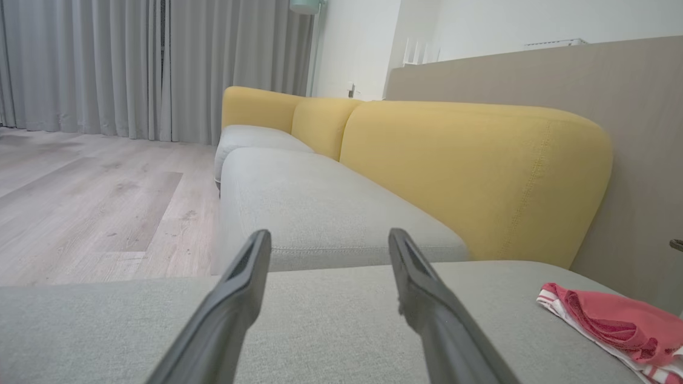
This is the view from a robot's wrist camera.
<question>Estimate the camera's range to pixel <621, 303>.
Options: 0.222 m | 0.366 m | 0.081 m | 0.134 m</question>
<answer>0.366 m</answer>
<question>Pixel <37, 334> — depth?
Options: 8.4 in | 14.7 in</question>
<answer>8.4 in</answer>
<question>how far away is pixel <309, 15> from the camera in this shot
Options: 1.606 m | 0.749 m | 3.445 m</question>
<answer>3.445 m</answer>
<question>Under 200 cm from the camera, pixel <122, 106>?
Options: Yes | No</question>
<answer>No</answer>
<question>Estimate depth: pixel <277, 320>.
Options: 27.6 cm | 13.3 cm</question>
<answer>27.6 cm</answer>
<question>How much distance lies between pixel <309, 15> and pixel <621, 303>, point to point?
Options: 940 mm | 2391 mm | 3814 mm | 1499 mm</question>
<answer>3814 mm</answer>
